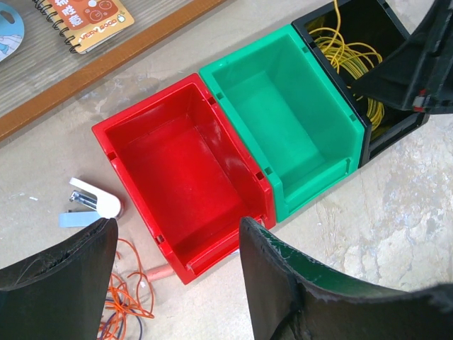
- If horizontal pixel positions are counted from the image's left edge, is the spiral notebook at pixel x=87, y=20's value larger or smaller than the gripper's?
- Smaller.
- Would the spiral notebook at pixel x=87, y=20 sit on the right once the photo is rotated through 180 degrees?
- Yes.
